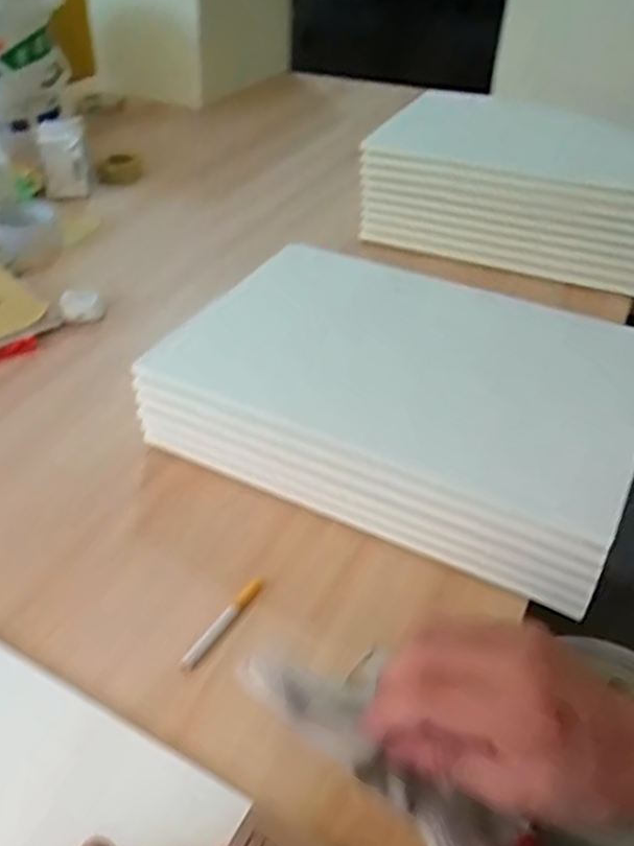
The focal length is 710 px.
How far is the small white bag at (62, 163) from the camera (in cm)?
107.7
